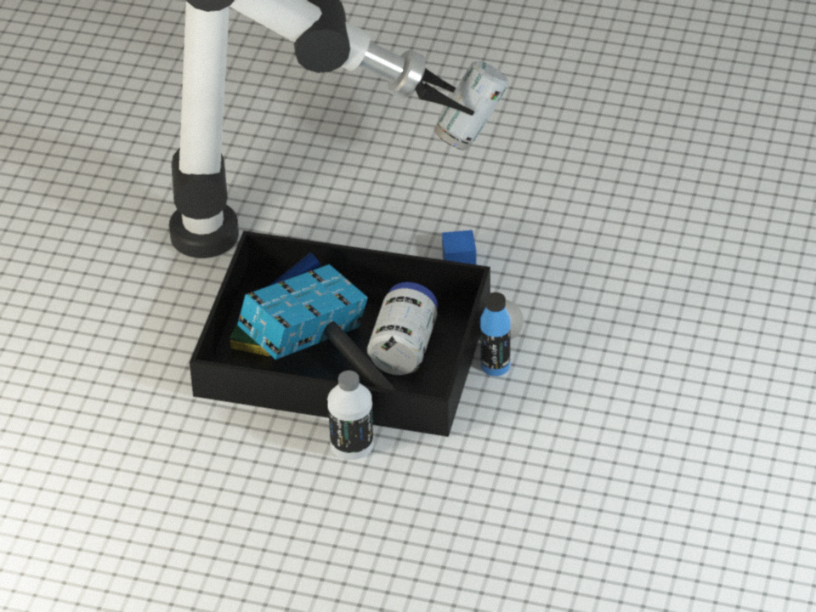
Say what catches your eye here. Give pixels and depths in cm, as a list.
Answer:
- cube (459, 246): 432.2 cm
- bottle (350, 418): 400.2 cm

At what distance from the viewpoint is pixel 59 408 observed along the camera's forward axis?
4.15m

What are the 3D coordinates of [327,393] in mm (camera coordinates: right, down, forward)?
(-120, 131, 4089)

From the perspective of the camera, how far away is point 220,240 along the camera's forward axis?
436.9 cm

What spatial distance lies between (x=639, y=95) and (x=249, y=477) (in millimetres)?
1072

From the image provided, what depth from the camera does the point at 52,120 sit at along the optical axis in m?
4.64

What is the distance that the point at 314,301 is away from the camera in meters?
4.18

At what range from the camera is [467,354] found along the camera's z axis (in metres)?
4.16

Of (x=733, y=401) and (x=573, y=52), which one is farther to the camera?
(x=573, y=52)

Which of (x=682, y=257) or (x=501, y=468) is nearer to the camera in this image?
(x=501, y=468)

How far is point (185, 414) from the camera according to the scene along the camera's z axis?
4.14 metres

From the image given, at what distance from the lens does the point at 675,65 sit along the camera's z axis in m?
4.71

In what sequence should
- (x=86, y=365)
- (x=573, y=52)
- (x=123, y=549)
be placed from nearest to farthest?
(x=123, y=549)
(x=86, y=365)
(x=573, y=52)

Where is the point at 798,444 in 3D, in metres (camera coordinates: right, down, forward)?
(0.582, 0.206, 4.069)

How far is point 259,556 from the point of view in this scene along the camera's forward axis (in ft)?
12.90

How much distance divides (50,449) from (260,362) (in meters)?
0.35

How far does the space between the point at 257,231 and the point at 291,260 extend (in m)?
0.12

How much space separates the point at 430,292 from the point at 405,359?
127 millimetres
